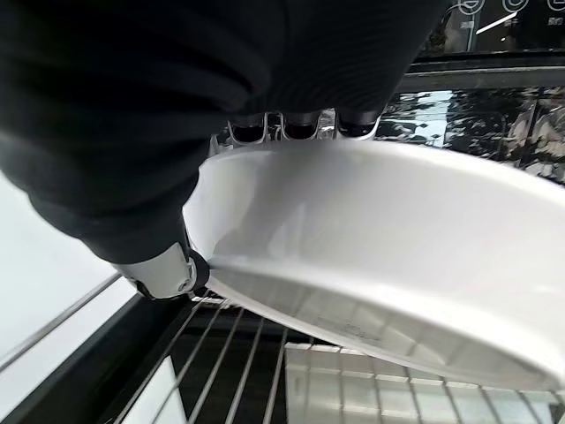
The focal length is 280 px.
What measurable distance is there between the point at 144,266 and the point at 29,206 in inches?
10.11

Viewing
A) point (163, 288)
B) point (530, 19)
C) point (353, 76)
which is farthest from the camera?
point (530, 19)

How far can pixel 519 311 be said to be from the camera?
81 mm

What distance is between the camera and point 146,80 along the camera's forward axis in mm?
47

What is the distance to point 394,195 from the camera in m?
0.08

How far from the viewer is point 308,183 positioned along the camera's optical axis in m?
0.09

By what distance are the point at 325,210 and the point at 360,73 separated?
39mm

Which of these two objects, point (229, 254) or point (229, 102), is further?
point (229, 254)

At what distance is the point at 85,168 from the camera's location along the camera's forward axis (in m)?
0.05

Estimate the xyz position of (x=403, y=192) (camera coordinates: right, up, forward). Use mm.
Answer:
(39, 10, 82)

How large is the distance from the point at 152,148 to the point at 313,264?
0.06m

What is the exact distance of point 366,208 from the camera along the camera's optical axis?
0.09 metres

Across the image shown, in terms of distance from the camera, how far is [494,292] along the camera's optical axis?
0.08 meters

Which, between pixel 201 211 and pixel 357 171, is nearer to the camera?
pixel 357 171

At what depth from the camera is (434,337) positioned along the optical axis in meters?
0.11

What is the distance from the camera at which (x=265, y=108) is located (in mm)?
81

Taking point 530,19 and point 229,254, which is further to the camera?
point 530,19

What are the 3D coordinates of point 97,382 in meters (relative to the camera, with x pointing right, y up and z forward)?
(-0.093, -0.083, 0.150)

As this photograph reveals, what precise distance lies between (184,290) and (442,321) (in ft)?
0.28

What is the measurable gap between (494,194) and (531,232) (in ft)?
0.05

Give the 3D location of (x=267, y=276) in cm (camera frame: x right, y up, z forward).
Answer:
(-0.1, -1.7, 9.9)

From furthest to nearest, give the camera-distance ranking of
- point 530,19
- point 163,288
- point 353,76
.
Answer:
point 530,19 → point 163,288 → point 353,76
